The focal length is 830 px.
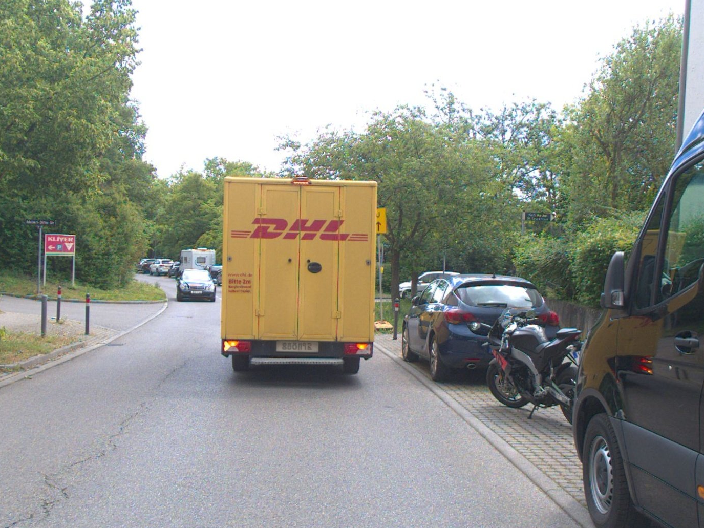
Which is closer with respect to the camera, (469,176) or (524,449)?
(524,449)

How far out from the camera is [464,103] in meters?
53.6

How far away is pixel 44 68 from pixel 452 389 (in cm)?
762

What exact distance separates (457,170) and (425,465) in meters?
18.6

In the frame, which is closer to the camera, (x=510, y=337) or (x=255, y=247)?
(x=510, y=337)

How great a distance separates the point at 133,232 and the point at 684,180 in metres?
35.6

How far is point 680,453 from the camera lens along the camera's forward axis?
4031 millimetres

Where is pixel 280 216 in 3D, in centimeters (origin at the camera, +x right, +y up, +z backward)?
(-95, 59, -1094)

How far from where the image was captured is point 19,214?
3273 centimetres

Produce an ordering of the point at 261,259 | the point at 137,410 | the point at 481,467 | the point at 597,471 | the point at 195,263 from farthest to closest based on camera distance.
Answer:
the point at 195,263
the point at 261,259
the point at 137,410
the point at 481,467
the point at 597,471

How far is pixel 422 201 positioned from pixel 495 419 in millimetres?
14456

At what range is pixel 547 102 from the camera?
4867 cm

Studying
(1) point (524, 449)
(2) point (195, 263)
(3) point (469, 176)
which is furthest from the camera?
(2) point (195, 263)

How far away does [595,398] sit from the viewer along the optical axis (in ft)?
17.4

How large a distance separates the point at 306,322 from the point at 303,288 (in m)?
0.43

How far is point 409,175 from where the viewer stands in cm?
2339

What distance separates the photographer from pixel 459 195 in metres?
23.8

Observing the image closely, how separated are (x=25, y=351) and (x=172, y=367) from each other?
2589 millimetres

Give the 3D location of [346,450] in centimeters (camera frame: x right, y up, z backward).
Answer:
(-4, -154, -712)

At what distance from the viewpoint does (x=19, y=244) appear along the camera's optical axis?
108ft

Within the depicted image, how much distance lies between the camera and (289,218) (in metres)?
10.9

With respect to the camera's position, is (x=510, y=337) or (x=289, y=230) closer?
(x=510, y=337)

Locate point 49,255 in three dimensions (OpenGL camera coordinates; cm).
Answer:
(-1197, 30, -3238)
